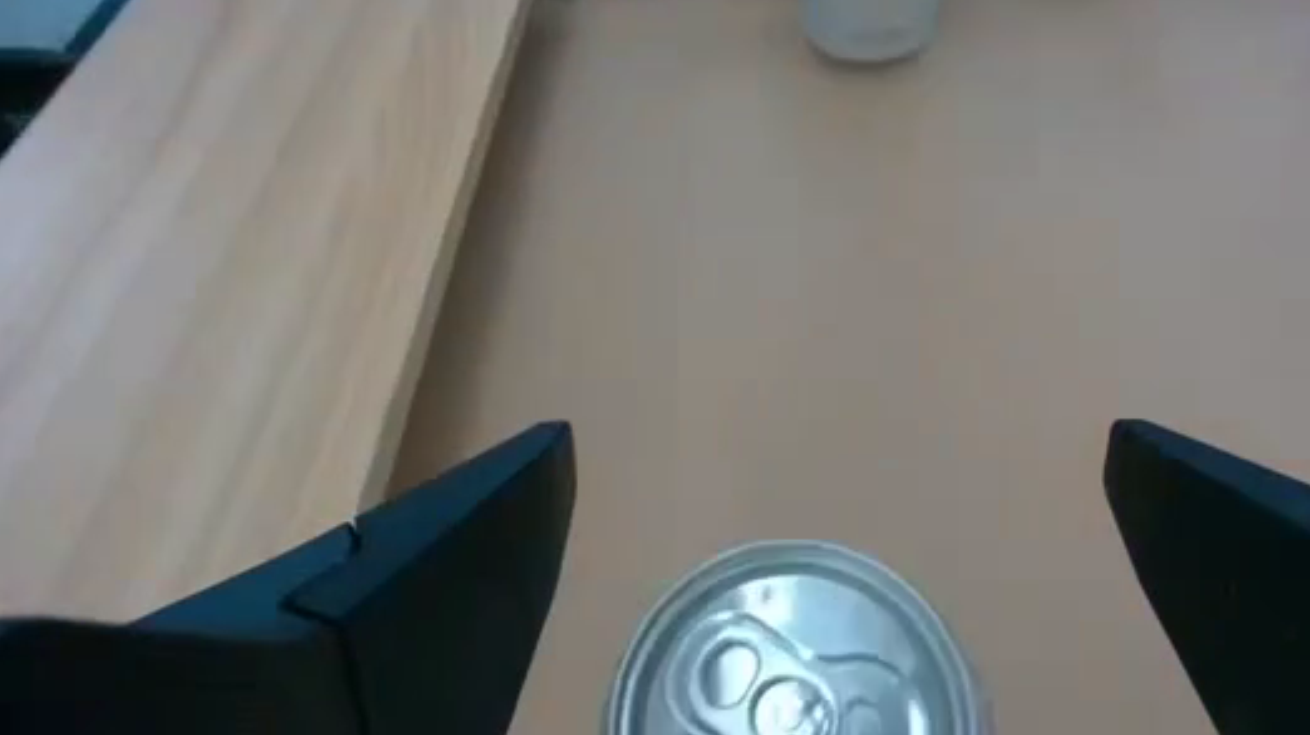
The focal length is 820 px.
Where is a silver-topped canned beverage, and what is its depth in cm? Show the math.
Pixel: (796, 673)
Endpoints: (626, 650), (957, 650)
Apparent span = 957 - 626 = 331 px
True span ≈ 5.6 cm
Depth = focal length · true span / apparent span = 820 · 5.6 / 331 = 13.9 cm
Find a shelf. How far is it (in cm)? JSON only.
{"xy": [232, 184], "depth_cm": 31.6}
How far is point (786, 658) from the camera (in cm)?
13.3
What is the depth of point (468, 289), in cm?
33.0
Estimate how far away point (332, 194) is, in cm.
31.1
